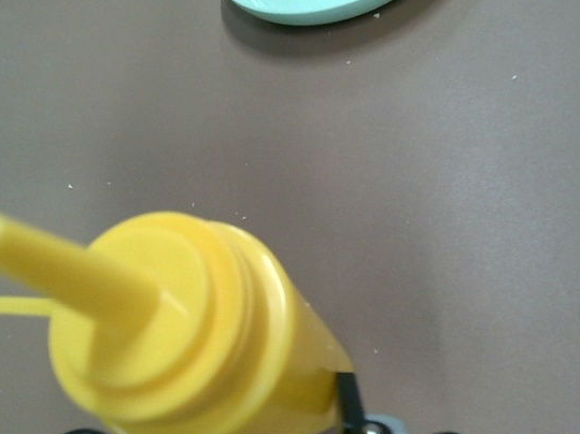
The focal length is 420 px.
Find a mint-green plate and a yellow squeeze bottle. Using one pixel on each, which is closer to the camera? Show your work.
Mint-green plate: pixel (278, 9), depth ~ 27.7 cm
Yellow squeeze bottle: pixel (187, 340), depth ~ 7.2 cm
Compare the depths: 7.2 < 27.7
Closer to the camera: yellow squeeze bottle
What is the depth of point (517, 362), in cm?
18.3
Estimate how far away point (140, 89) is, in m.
0.332
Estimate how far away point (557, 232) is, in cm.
19.7
